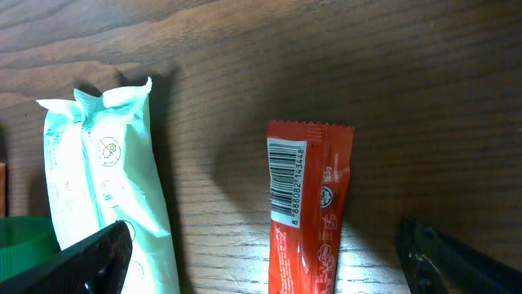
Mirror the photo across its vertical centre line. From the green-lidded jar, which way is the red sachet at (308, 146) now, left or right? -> left
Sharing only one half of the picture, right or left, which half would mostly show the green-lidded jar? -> left
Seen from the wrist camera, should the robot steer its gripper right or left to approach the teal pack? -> left
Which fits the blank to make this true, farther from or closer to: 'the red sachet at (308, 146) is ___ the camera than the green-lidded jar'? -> closer to
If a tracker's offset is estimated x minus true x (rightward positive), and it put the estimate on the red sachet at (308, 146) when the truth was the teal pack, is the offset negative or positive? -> positive
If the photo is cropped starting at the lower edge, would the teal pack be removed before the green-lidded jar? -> no
